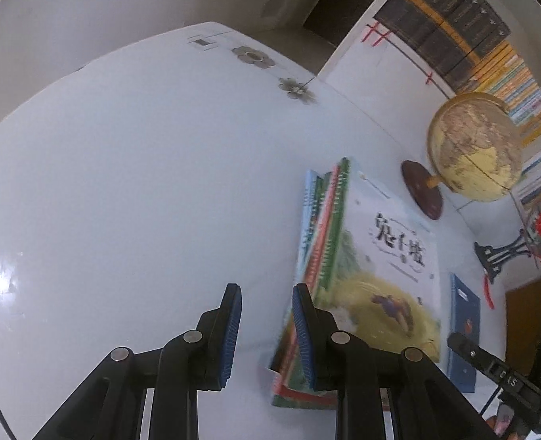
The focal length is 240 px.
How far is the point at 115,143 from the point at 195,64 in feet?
0.660

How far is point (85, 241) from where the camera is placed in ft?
0.491

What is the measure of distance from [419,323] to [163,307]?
0.767 feet

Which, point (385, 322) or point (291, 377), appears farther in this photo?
point (385, 322)

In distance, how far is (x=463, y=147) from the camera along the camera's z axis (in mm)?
277

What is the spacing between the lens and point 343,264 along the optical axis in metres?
0.176

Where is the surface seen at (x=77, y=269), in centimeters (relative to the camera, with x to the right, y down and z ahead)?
(-14.5, 3.6, 13.8)

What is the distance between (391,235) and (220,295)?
6.88 inches

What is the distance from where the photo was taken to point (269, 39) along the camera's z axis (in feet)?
7.533

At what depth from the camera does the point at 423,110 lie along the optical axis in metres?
0.405

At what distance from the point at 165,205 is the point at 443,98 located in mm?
533

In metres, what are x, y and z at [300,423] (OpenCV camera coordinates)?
(0.027, 0.172, 0.153)

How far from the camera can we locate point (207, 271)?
0.186m

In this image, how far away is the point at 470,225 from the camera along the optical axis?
52.7 cm

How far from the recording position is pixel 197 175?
22.2cm

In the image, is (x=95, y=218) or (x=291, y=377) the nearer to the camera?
(x=291, y=377)

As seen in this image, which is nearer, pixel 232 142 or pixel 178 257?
pixel 178 257

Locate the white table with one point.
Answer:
(117, 186)
